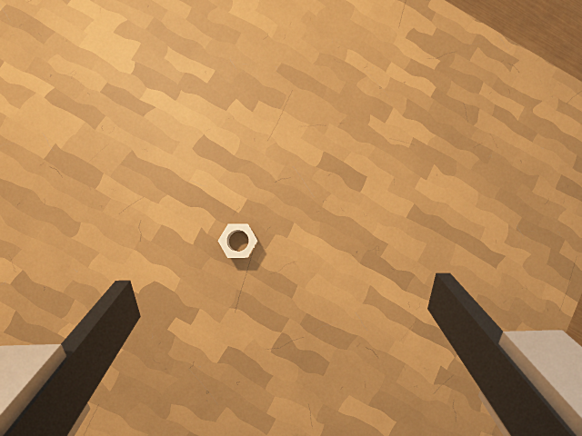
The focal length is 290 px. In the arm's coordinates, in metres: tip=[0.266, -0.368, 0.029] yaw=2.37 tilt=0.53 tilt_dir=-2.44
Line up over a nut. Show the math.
Nut: pixel (225, 241)
Where the gripper would land: (276, 269)
Error right in the image: about -0.038 m
Error up in the image: about 0.023 m
Image right, in the arm's axes = (cos(yaw), sin(yaw)) = (cos(2.37), sin(2.37)) = (-0.717, 0.697)
Image up, in the arm's axes = (-sin(yaw), cos(yaw)) = (-0.697, -0.717)
Move = error right * image right + error up * image up = -0.038 * (-0.717, 0.697) + 0.023 * (-0.697, -0.717) = (0.011, -0.043) m
Target = tip + move = (0.266, -0.368) + (0.011, -0.043) = (0.277, -0.411) m
Length of the move = sqrt(0.011^2 + (-0.043)^2) = 0.044 m
Lined up before the move (within 0.02 m)? 0.044 >= 0.02, so no
